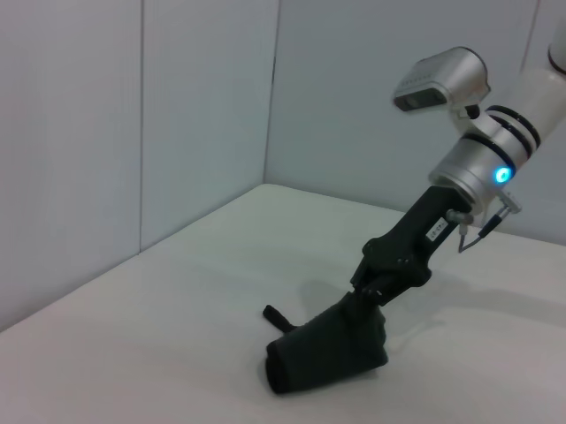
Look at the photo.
For the log: distance between the point at (93, 240) and the rag at (327, 352)? Answer in centimeters. A rough figure will do.
29 cm
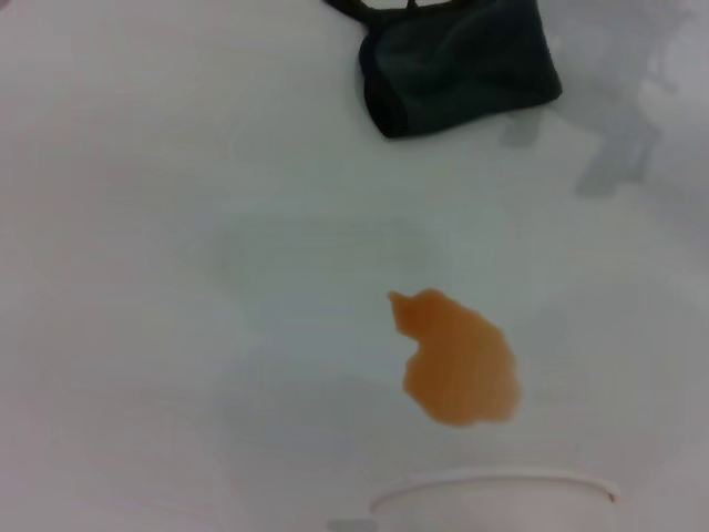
For the log: distance between the point at (229, 192) and the table at (133, 221)? Answer in centimeters. A rough figure will do.
5 cm
